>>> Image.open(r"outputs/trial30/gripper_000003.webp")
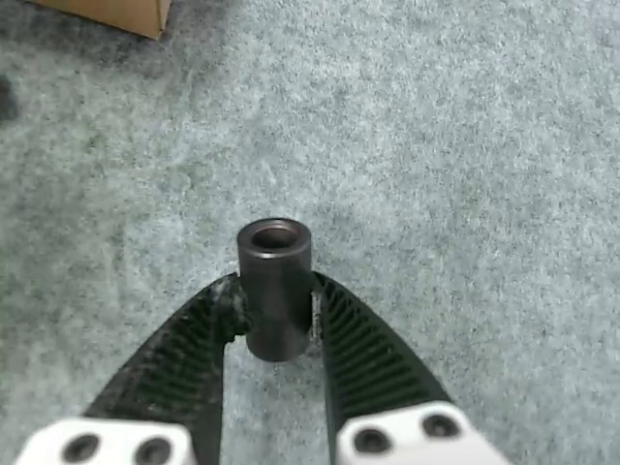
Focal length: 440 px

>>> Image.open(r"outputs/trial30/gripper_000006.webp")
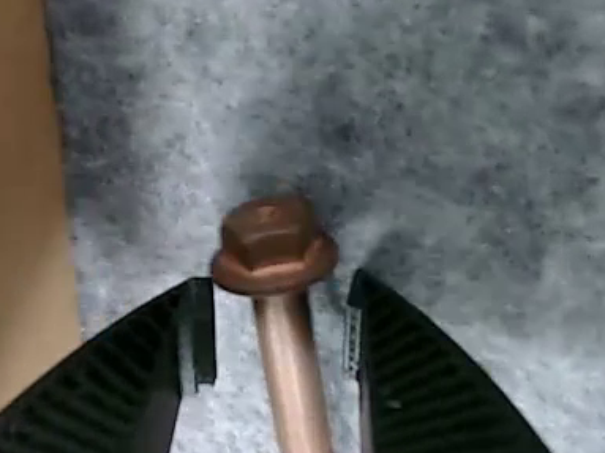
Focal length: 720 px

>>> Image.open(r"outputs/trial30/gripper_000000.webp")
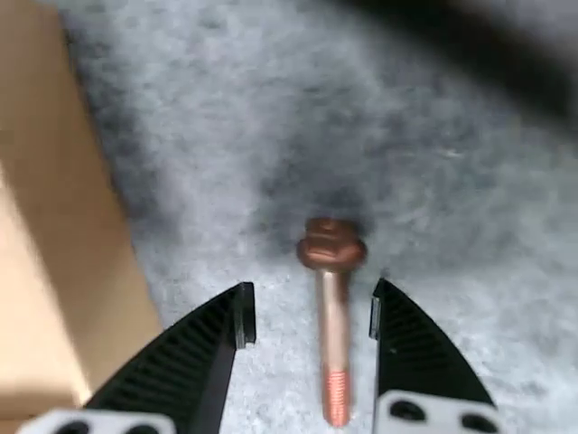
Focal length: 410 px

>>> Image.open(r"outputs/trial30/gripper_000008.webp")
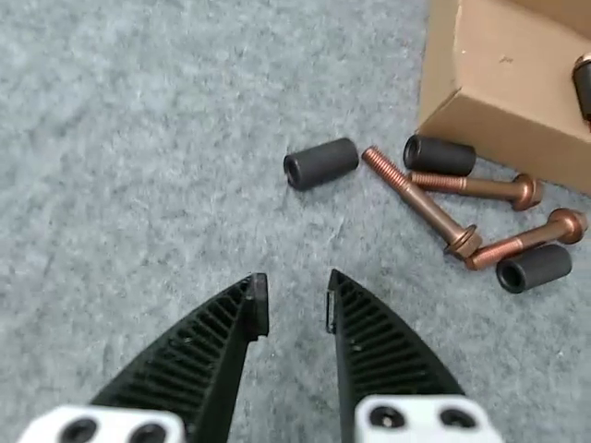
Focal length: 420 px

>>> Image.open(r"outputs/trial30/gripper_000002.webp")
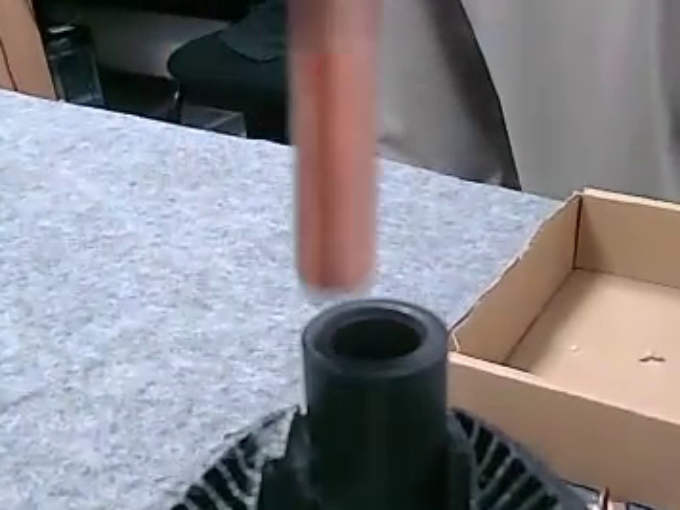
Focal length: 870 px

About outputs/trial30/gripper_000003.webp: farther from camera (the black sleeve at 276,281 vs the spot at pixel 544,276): The spot at pixel 544,276.
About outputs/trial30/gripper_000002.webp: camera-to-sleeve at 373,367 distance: 111 millimetres.
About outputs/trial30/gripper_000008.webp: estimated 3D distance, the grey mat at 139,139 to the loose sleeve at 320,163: 95 millimetres.
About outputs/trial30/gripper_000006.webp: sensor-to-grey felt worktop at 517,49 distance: 115 millimetres.
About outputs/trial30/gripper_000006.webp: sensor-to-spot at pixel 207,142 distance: 137 millimetres.
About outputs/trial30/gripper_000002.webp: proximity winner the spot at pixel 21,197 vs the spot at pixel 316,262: The spot at pixel 316,262.
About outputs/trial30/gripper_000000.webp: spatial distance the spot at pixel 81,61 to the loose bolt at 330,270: 103 millimetres.
